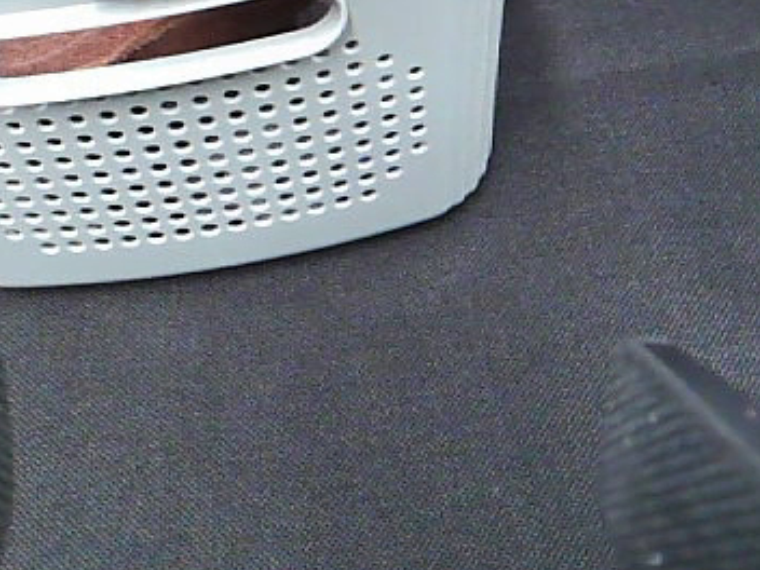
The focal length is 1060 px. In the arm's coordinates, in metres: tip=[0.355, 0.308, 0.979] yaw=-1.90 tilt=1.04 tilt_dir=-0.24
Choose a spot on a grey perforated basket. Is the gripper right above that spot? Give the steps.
Grey perforated basket: at (333, 132)
Spot straight below the gripper: below the image
Offset right in the image ~ -0.009 m
Offset up in the image ~ 0.185 m
Image right, in the arm's axes = (cos(yaw), sin(yaw)) = (cos(-1.90), sin(-1.90)) = (-0.323, -0.946)
Image up, in the arm's axes = (-sin(yaw), cos(yaw)) = (0.946, -0.323)
Move = offset right * image right + offset up * image up = -0.009 * (-0.323, -0.946) + 0.185 * (0.946, -0.323) = (0.178, -0.051) m
Goal = tip + move = (0.355, 0.308) + (0.178, -0.051) = (0.533, 0.257) m
Length of the move = sqrt(0.178**2 + (-0.051)**2) = 0.185 m
Lined up (within 0.02 m)? 0.185 >= 0.02, so no
